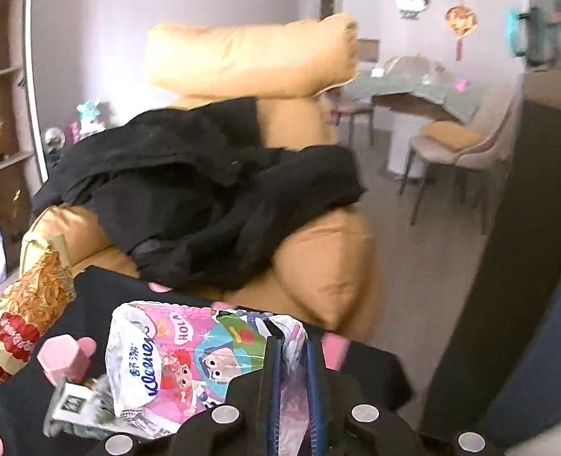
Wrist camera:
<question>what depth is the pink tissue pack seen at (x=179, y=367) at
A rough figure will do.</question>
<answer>0.13 m.</answer>
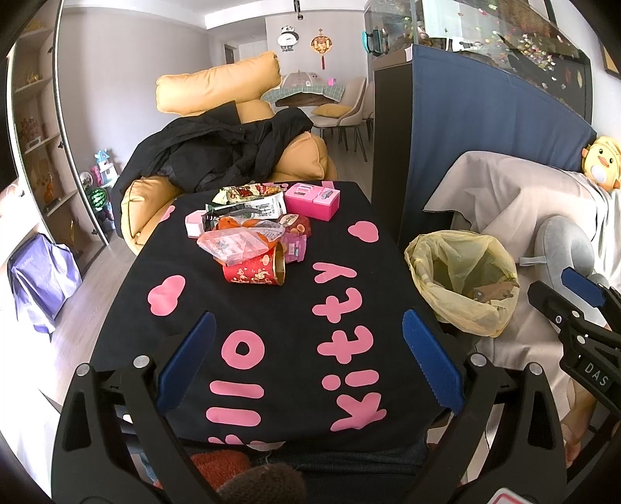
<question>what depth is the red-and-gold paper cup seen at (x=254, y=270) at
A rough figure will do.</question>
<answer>0.33 m.</answer>
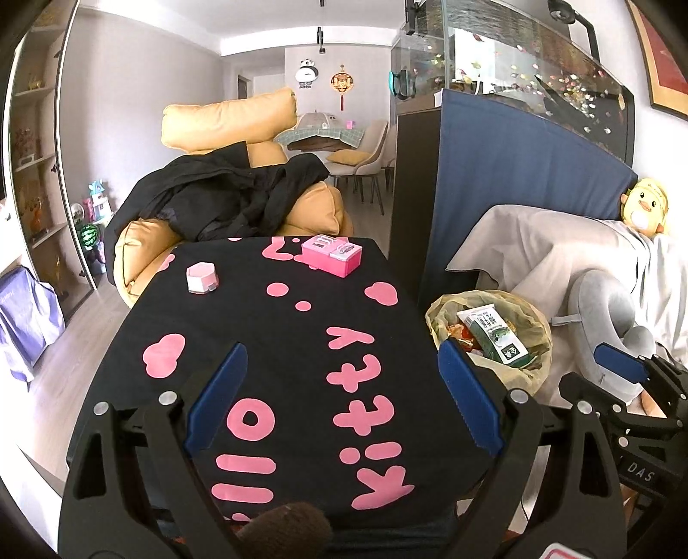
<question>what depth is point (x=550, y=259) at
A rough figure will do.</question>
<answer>0.38 m.</answer>
